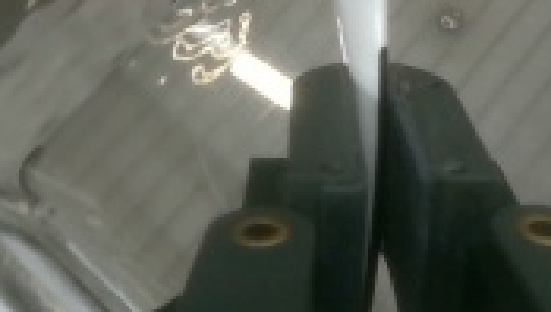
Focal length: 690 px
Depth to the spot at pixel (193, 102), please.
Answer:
Approximately 21.8 cm.
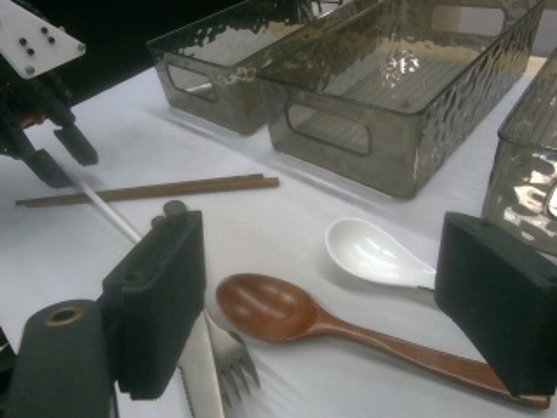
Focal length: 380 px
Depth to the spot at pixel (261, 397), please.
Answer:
Approximately 20.4 cm.
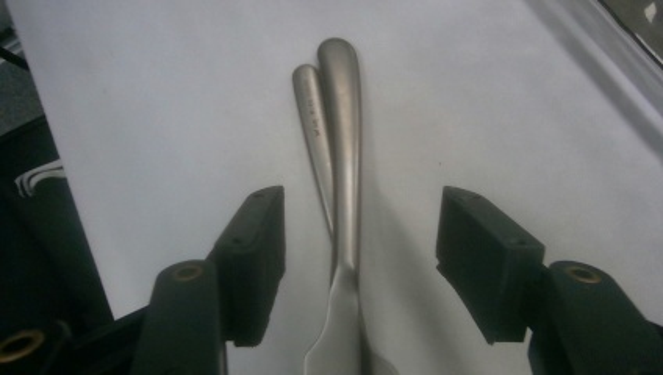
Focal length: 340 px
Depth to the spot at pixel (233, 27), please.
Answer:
Approximately 17.5 cm.
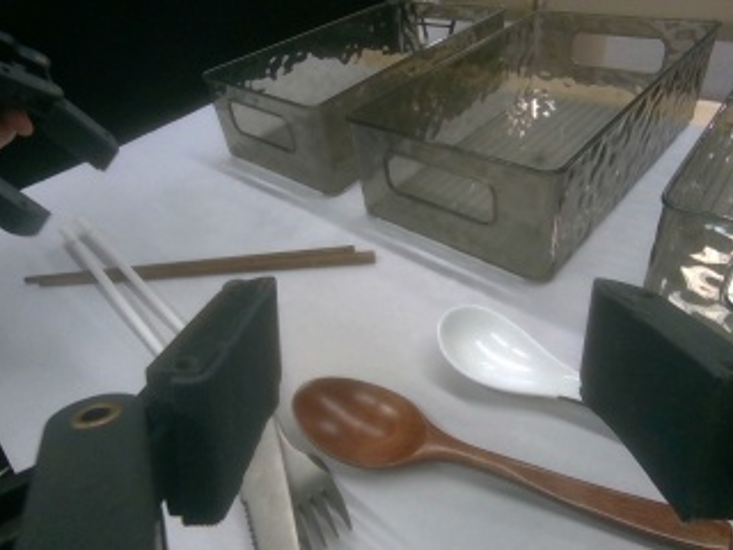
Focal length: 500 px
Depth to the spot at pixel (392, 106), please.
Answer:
Approximately 35.9 cm.
